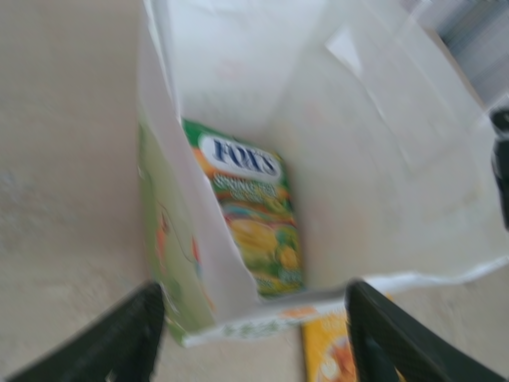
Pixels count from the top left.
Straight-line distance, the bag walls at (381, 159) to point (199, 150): 14 cm.
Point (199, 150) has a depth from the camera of 26 cm.
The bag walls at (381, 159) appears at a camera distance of 22 cm.
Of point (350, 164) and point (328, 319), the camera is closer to point (350, 164).
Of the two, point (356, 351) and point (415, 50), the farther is point (415, 50).
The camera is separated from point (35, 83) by 37 cm.
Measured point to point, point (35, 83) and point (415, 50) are 41 cm apart.
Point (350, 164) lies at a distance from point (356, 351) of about 18 cm.
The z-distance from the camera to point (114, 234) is 33 cm.
